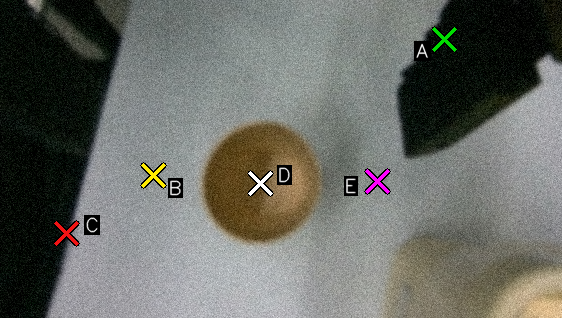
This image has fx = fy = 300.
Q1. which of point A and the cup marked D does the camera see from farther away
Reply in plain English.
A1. The cup marked D, I'd say.

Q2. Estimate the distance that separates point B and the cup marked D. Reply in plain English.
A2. Looks like 0.100 m.

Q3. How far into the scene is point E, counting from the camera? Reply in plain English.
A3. Around 0.255 m.

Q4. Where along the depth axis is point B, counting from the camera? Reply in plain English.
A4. 0.273 m.

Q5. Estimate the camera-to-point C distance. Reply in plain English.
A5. Depth: 0.272 m.

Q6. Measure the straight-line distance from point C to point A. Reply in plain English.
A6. I'd say 0.324 m.

